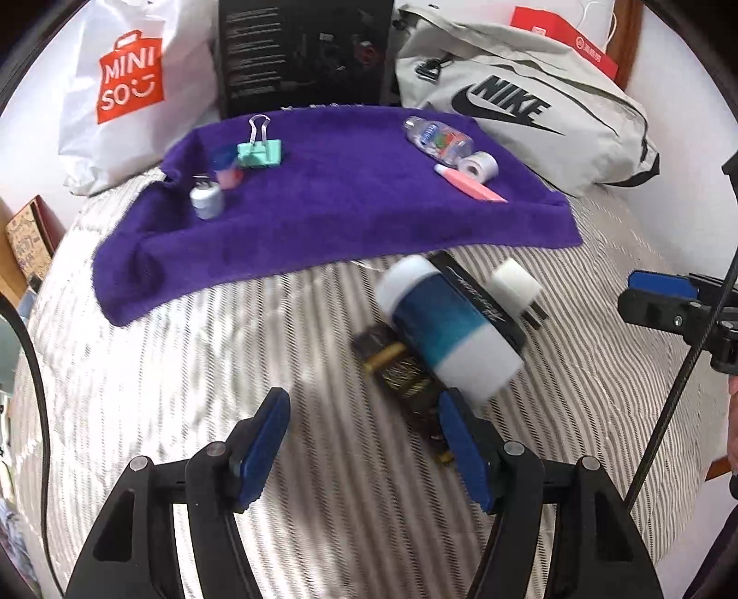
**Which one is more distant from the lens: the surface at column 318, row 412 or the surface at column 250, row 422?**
surface at column 318, row 412

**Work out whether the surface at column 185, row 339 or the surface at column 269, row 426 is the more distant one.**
surface at column 185, row 339

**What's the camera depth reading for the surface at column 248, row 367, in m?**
0.134

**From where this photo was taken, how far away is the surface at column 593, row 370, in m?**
0.146

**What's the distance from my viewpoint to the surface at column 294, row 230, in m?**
0.145

